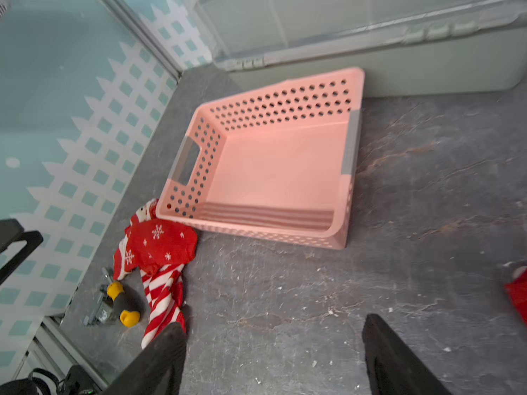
### how far do the fingers have to go forward to get to the pink basket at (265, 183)
[inches]
about 12 inches

### If the jaws kept going straight ahead, would they pass within 1 inch of the pink basket? (Y/N)
N

